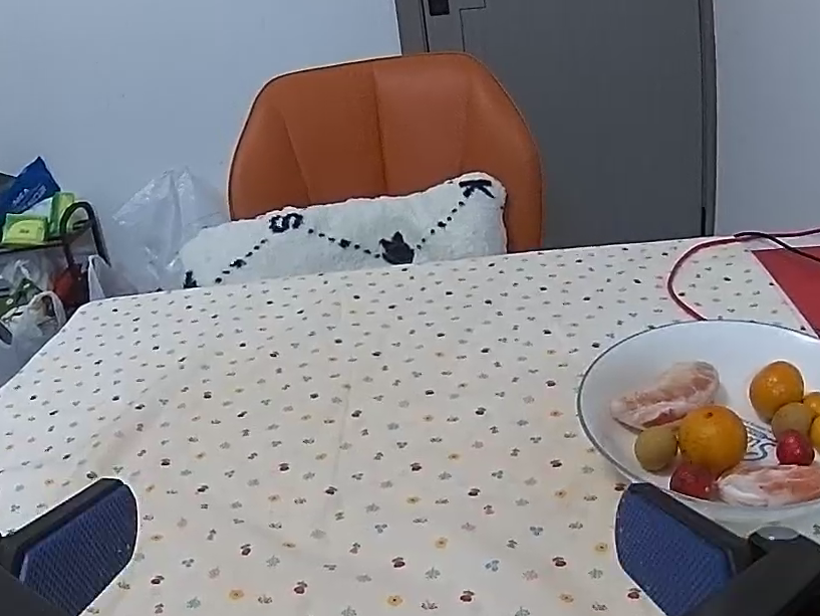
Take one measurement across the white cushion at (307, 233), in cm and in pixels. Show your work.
Real size ≈ 46.6 cm
Edge pixels: (183, 247), (503, 212)
Apparent size = √((503 - 183)² + (247 - 212)²) = 322 px
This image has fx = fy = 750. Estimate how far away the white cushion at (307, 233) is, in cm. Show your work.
Depth = focal length · real size / apparent size = 750 · 46.6 / 322 = 108.5 cm
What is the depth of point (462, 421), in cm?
50.7
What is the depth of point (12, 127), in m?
2.111
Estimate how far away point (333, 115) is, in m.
1.156
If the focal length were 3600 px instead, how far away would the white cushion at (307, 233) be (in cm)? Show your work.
Depth = focal length · real size / apparent size = 3600 · 46.6 / 322 = 521.0 cm
